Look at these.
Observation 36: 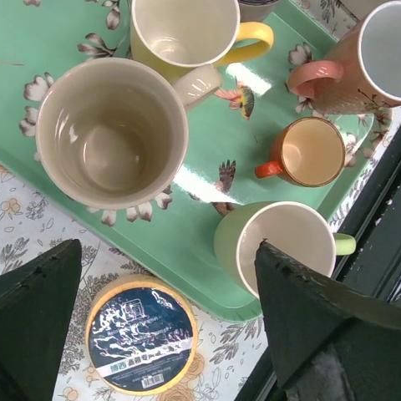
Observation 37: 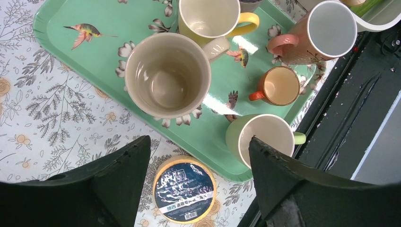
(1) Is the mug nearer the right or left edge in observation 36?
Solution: Right
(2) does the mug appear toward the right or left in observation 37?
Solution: Right
